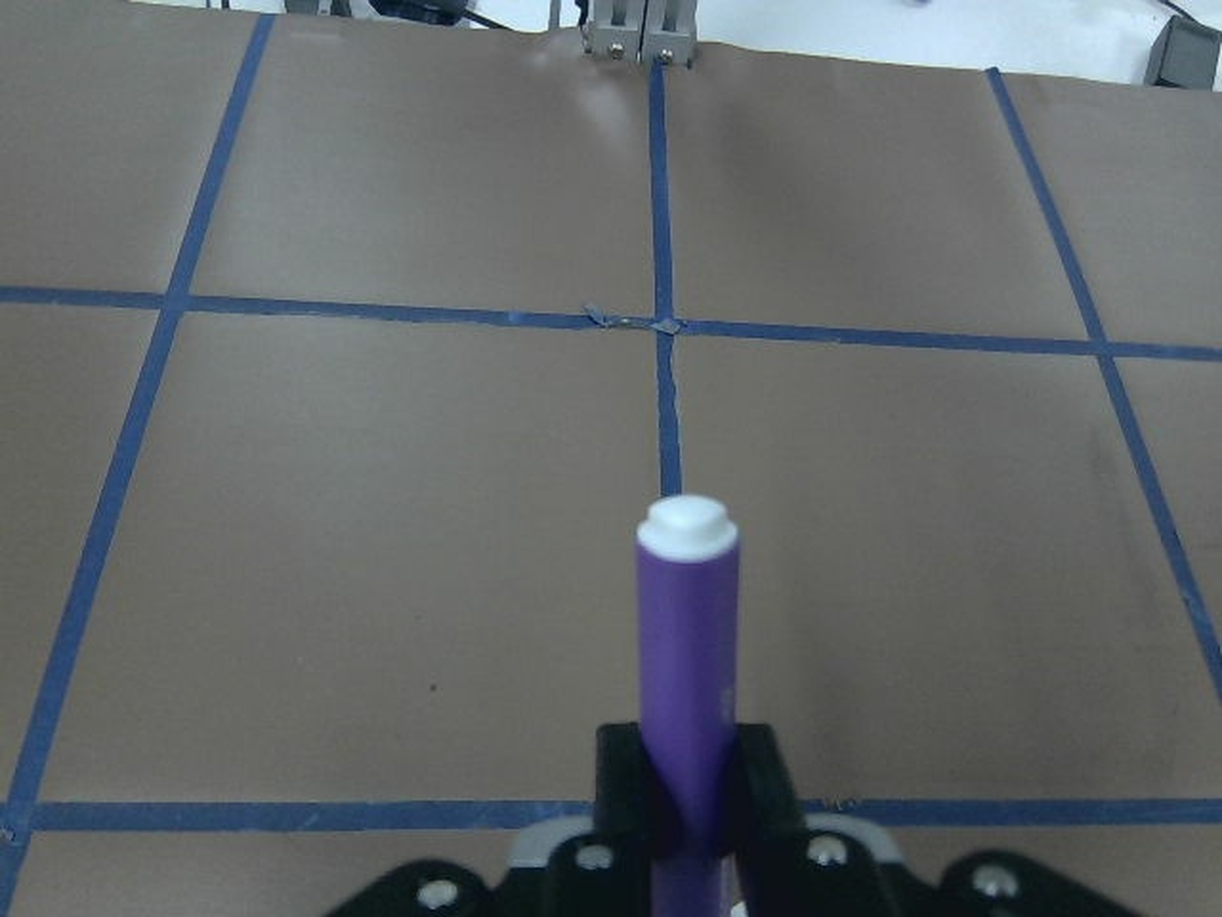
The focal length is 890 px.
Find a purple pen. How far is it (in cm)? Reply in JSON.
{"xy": [690, 535], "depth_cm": 13.2}
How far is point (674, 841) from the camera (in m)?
0.12
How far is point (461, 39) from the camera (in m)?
0.56
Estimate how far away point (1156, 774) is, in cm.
36.6
